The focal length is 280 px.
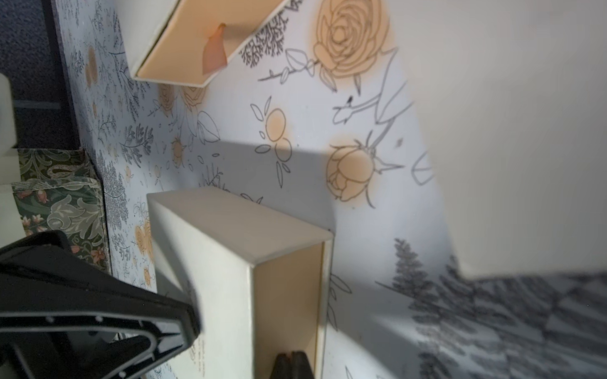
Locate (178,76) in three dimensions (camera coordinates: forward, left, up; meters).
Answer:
(0.128, 0.057, 0.047)

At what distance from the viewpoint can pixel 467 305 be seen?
0.235 ft

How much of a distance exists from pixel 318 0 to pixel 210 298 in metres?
0.098

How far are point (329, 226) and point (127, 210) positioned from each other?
29.1 centimetres

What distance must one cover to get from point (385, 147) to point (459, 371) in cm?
6.0

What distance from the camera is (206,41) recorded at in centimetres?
10.9

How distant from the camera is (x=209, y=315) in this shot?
96mm

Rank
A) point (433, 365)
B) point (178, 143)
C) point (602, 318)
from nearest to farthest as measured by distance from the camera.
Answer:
point (602, 318)
point (433, 365)
point (178, 143)

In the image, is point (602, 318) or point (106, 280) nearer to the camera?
point (602, 318)

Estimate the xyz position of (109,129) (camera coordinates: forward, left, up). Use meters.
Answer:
(0.308, 0.219, 0.062)

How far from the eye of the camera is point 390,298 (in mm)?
87

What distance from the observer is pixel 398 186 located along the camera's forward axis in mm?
81

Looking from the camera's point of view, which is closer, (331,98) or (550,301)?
(550,301)

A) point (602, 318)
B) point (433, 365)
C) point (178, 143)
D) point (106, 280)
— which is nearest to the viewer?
point (602, 318)

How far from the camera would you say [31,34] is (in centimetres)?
46.1

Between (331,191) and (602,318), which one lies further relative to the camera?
(331,191)

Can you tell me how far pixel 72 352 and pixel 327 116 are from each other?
13.4cm

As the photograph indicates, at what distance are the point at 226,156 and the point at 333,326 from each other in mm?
90

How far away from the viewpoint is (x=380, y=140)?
83 millimetres

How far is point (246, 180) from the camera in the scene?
13.2 centimetres

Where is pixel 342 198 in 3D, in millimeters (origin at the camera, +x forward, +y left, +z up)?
(94, -13, -3)

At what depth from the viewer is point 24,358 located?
94 mm

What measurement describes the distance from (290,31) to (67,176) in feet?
1.392
